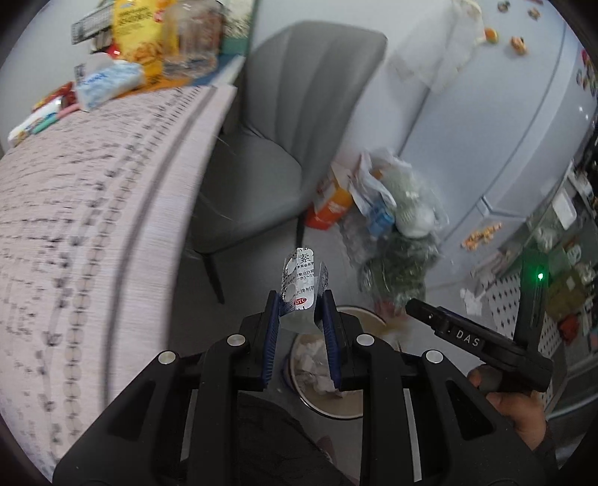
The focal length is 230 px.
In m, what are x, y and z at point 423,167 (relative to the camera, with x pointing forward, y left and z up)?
(0.831, -0.523, 0.302)

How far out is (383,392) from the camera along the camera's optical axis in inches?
1.96

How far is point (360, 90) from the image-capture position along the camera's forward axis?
39.3cm

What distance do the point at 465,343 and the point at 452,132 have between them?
2.678 feet

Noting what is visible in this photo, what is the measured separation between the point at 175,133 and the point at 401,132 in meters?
1.00

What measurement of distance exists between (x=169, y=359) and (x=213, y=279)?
649 millimetres

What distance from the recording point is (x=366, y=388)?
0.201ft

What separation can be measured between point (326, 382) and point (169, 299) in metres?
0.56

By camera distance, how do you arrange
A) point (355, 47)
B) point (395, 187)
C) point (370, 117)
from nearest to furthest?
1. point (355, 47)
2. point (395, 187)
3. point (370, 117)

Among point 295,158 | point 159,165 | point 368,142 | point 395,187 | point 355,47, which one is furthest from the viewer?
point 368,142

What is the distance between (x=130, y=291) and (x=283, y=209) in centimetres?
48.6

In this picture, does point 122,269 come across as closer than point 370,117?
Yes

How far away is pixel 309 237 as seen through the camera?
3.550 feet

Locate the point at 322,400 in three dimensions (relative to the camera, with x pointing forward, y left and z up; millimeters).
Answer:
(482, -62, -413)

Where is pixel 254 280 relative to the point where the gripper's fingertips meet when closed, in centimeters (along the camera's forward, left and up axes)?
(77.7, 17.8, -12.8)

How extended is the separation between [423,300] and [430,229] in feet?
0.99

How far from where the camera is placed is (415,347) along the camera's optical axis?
84.0cm

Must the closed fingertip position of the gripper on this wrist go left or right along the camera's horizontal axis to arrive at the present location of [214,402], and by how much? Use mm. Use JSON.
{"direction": "left", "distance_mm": 22}

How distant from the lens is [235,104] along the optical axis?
27.51 inches

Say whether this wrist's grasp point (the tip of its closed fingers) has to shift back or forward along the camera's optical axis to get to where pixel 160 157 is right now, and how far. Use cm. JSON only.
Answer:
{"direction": "forward", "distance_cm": 4.8}

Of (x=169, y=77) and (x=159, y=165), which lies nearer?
(x=159, y=165)

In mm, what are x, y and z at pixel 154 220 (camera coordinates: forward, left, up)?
(140, 102, 13)

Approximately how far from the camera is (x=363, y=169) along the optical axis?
0.83 metres

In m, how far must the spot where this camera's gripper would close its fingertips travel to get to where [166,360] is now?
0.08

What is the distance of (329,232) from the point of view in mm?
1122

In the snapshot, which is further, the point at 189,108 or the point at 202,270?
the point at 202,270

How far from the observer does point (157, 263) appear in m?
0.12
